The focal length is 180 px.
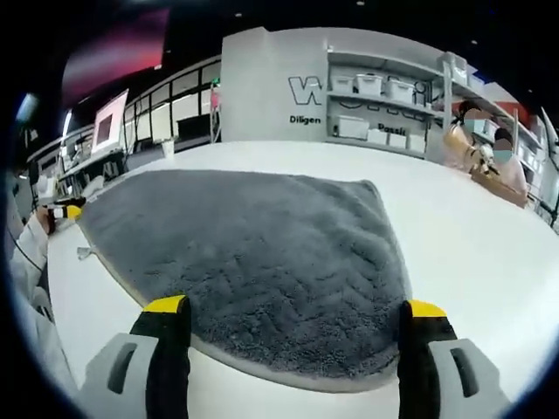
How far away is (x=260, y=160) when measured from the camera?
0.53 m

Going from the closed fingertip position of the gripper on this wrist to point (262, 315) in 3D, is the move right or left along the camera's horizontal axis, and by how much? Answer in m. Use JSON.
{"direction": "left", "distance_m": 0.028}

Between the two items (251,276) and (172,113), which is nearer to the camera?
(251,276)

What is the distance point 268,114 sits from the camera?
2530mm

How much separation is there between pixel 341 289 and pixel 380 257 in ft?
0.17

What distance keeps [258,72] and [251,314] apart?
3.16 metres

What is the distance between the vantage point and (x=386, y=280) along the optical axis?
12.5 centimetres

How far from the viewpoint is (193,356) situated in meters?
0.08

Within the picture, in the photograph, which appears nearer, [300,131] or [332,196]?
[332,196]

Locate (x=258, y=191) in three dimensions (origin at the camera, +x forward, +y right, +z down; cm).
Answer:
(29.5, -5.0, -4.3)

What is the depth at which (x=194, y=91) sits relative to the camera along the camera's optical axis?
303.8cm

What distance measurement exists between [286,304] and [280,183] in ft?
0.80

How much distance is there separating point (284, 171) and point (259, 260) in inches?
11.61

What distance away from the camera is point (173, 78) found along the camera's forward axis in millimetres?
2906

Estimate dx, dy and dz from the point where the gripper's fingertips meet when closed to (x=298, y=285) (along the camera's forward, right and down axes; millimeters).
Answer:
(2, -5, -6)

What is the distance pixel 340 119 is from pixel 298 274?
2.31m

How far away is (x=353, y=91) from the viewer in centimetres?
173.3

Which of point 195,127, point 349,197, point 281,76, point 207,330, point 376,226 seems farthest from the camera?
point 195,127

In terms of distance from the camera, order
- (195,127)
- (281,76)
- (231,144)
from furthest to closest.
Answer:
(195,127) → (281,76) → (231,144)

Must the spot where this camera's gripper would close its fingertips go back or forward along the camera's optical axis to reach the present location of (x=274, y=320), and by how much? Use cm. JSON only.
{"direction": "back", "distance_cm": 2.5}

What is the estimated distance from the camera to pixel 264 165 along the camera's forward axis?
46.9 centimetres

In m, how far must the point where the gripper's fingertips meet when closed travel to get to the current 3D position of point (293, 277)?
0.02

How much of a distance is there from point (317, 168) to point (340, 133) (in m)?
1.98

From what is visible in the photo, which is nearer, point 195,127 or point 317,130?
point 317,130

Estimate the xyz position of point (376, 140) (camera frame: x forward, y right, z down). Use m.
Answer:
(1.929, 1.053, -0.949)

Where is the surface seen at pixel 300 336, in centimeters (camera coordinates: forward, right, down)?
(9.3, 0.6, 6.9)

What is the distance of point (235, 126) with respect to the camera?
8.892 feet
